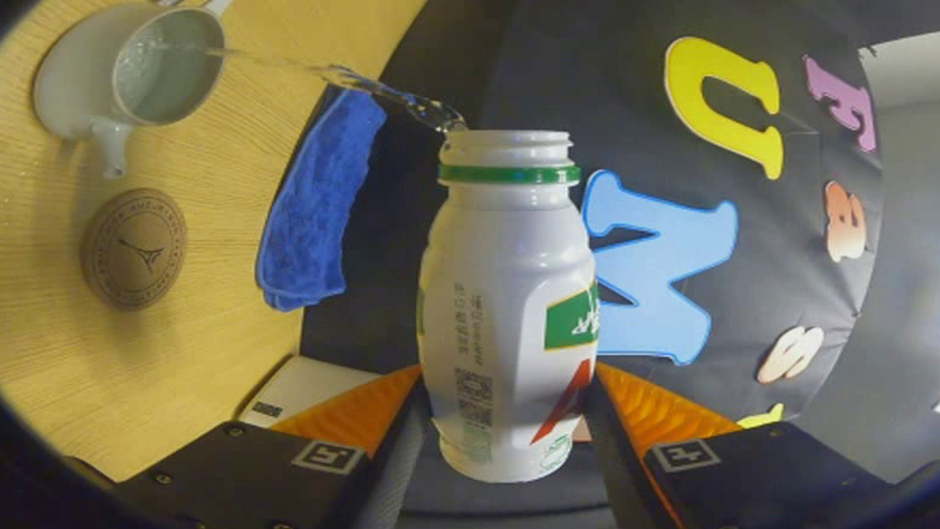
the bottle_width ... 2.0 inches
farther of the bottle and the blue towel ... the blue towel
